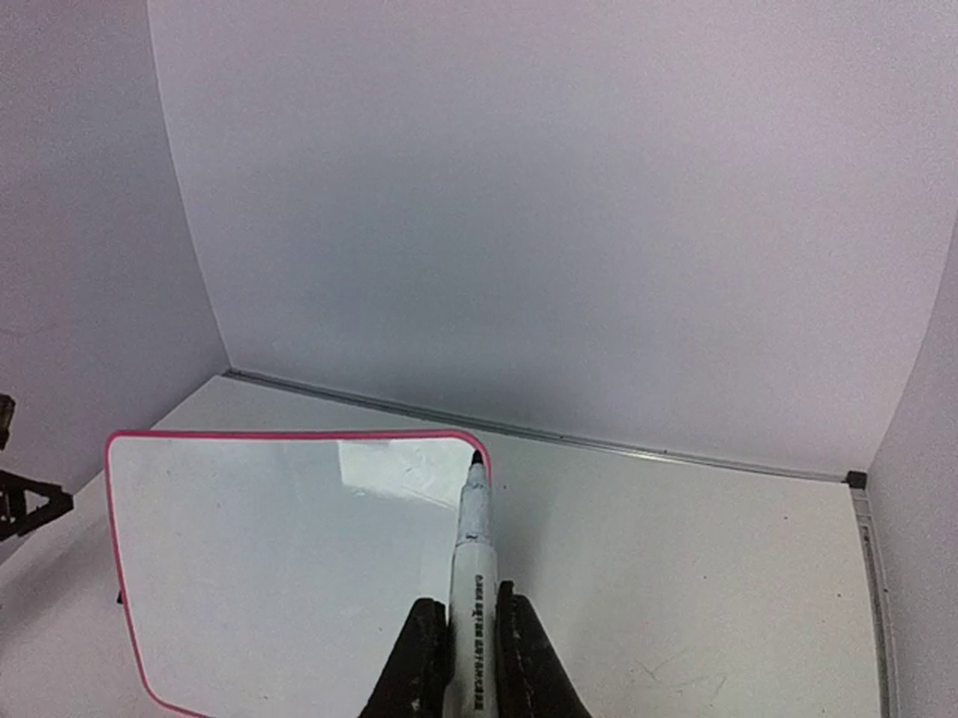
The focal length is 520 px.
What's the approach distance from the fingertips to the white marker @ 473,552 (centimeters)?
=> Approx. 1.5 cm
